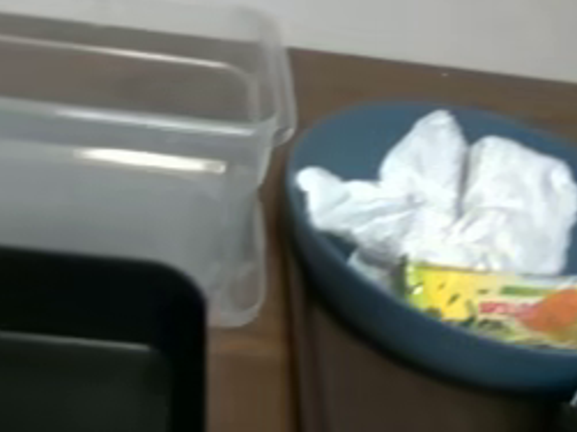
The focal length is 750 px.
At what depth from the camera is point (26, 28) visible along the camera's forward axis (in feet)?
1.270

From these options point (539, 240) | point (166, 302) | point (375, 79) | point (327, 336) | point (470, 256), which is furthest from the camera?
point (375, 79)

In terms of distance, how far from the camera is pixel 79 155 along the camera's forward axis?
285 mm

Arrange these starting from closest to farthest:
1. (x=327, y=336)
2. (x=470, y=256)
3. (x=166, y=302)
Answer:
(x=166, y=302)
(x=327, y=336)
(x=470, y=256)

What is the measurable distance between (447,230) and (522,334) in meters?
0.069

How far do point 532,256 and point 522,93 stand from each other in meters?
0.262

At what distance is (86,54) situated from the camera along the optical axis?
0.395 meters

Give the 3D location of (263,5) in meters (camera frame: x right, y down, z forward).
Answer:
(-0.021, -0.171, 0.599)

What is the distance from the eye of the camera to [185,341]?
316 mm

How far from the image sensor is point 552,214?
432 mm

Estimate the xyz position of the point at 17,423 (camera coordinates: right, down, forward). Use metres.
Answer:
(-0.104, 0.080, 0.282)

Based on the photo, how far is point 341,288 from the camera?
34.3 cm

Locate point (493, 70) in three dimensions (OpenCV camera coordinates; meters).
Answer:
(0.175, -0.126, 0.654)

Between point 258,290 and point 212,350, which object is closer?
point 212,350

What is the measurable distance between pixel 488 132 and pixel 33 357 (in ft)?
0.963

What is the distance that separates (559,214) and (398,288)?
0.129 m

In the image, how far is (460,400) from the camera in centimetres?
33.9

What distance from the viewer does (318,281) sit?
0.363 meters

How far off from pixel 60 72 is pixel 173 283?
0.161 meters

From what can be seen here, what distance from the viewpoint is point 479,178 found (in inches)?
17.26

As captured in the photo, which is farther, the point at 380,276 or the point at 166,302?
the point at 380,276

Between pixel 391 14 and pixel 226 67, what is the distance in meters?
0.265

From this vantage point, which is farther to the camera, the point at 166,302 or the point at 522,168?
the point at 522,168
